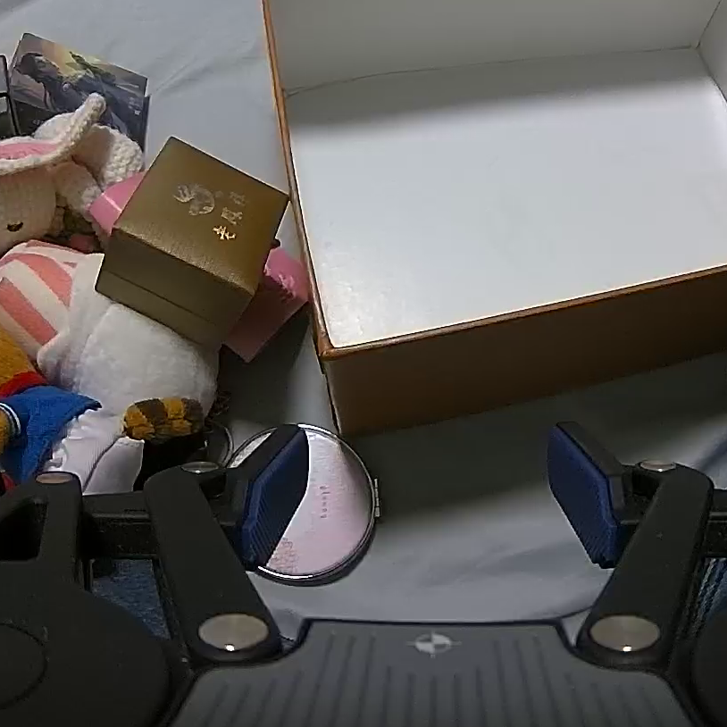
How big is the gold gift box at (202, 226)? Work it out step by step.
Actual span ≈ 6.7 cm
Edges: (151, 319), (235, 169)
Span in the image = √((235 - 151)² + (319 - 169)²) = 172 px
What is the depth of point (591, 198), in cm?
36.9
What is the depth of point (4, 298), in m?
0.23
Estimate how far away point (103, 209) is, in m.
0.26
